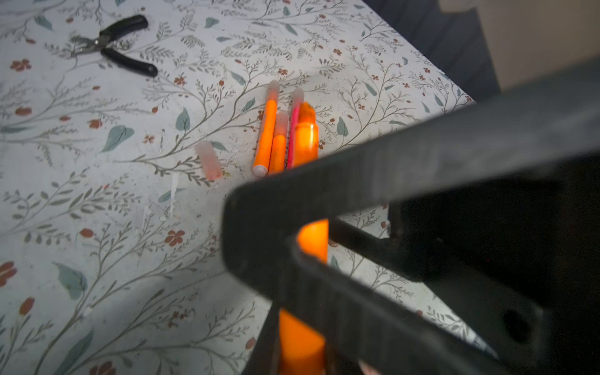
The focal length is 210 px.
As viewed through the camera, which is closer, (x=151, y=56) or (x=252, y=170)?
(x=252, y=170)

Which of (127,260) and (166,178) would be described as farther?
(166,178)

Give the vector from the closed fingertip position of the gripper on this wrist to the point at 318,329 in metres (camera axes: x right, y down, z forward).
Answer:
(0.004, -0.027, -0.056)

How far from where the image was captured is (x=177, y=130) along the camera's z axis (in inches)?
8.84

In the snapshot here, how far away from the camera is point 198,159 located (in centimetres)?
21.6

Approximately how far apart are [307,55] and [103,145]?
11.71 inches

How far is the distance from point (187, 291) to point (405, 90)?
41.8cm

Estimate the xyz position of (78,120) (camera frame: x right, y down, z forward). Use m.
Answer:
(-0.214, -0.061, 0.203)

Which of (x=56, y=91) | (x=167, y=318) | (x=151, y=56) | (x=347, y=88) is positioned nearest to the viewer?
(x=167, y=318)

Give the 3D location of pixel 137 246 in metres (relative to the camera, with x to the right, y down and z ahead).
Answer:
(-0.131, 0.045, 0.169)

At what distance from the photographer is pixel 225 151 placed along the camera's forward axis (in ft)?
0.75

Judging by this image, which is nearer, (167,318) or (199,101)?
(167,318)

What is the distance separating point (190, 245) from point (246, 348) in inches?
3.47

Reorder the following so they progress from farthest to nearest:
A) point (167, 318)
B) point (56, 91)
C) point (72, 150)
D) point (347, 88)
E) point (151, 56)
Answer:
point (347, 88)
point (151, 56)
point (56, 91)
point (72, 150)
point (167, 318)

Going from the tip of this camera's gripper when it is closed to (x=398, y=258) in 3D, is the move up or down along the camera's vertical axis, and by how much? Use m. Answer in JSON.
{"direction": "up", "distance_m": 0.018}

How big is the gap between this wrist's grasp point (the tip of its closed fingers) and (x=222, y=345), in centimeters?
10.1

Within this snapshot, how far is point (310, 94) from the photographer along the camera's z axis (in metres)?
0.30

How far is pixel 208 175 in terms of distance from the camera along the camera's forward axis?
0.21 m

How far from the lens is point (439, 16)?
1.504ft

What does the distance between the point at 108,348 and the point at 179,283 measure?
0.05 meters

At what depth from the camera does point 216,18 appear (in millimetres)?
328

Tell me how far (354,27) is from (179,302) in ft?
1.69

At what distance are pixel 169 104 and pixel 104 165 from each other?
8.8 centimetres

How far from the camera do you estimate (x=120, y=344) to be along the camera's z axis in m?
0.14

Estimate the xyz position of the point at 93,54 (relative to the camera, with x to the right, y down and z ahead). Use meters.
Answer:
(-0.236, -0.142, 0.240)

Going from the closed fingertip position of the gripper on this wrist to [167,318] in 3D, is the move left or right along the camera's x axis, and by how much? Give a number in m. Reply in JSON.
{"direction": "left", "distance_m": 0.096}

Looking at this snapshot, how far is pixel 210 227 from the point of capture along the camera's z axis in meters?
0.19
